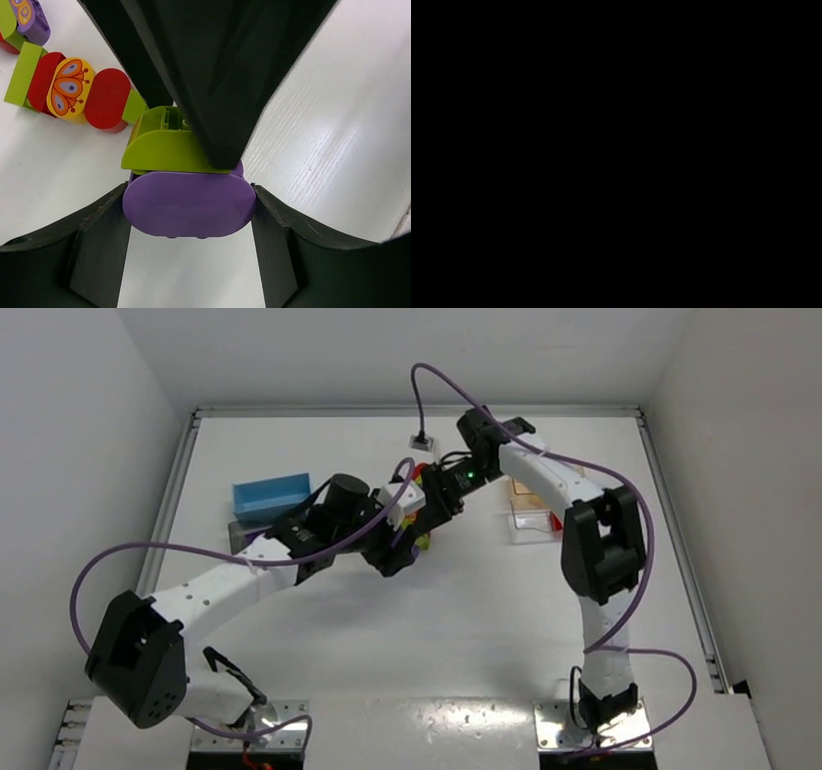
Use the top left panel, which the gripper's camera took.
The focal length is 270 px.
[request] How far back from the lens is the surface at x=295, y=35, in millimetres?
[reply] 67 millimetres.
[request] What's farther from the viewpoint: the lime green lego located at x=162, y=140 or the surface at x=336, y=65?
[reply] The surface at x=336, y=65.
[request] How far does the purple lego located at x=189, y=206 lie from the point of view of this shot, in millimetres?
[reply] 123 millimetres.
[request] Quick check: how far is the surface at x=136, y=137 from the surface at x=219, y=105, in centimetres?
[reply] 4.1 centimetres.
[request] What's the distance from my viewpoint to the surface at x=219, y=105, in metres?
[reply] 0.085 metres.
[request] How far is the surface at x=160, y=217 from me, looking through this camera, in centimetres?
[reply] 12.5 centimetres.
